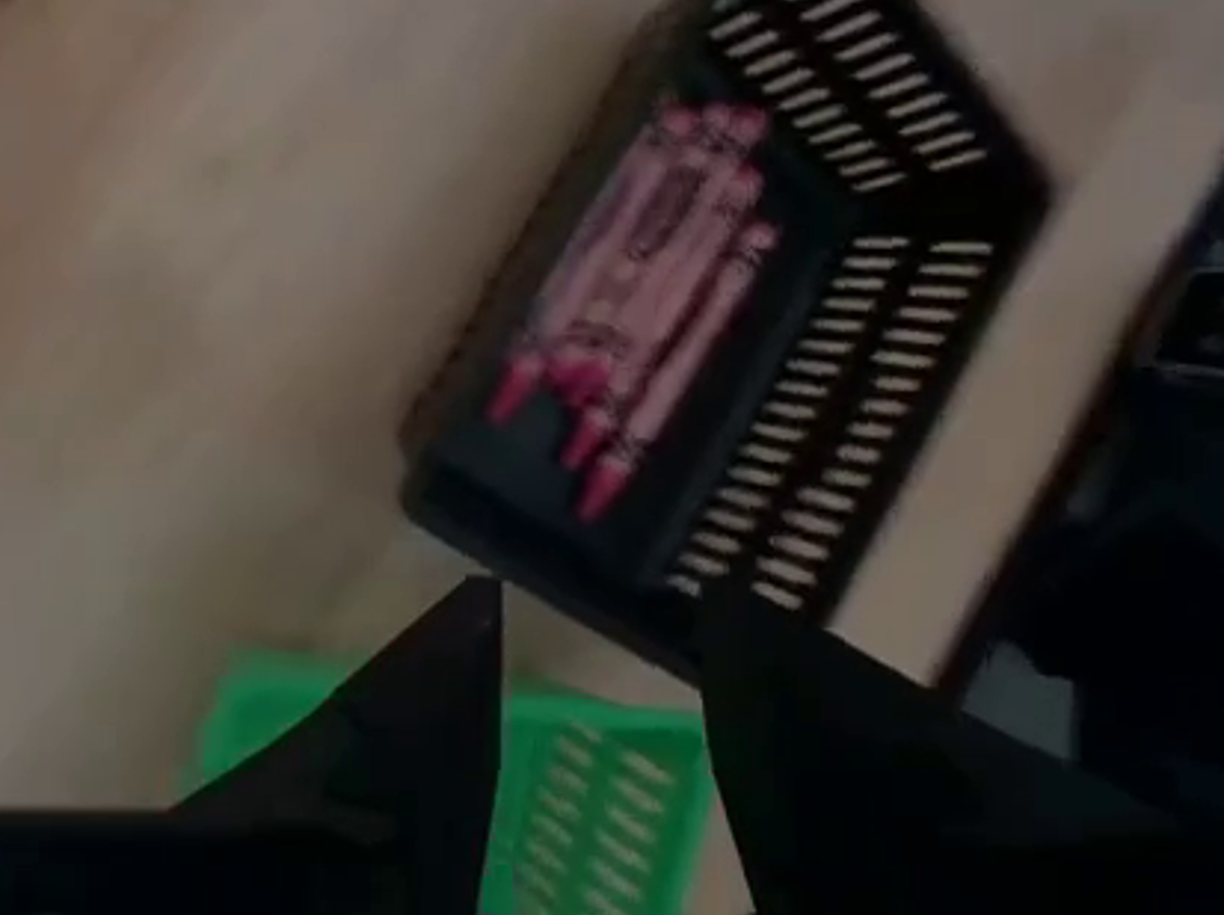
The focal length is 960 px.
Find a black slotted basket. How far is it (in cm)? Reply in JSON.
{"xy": [869, 333], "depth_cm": 25.4}
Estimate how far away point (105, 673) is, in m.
0.21
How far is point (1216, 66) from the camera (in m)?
0.34
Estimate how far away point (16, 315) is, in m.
0.19
